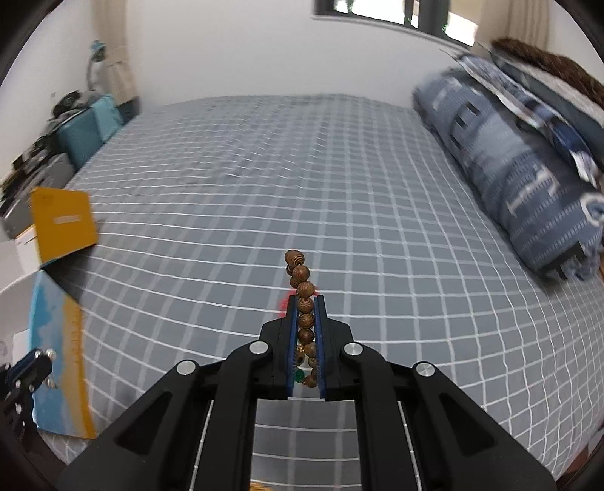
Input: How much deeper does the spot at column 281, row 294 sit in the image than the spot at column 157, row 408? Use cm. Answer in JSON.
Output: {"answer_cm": 27.0}
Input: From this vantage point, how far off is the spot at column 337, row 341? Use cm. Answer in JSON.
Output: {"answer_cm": 8.1}
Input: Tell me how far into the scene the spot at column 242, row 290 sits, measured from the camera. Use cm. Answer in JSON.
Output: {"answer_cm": 31.4}
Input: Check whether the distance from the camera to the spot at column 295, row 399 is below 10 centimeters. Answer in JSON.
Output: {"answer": false}
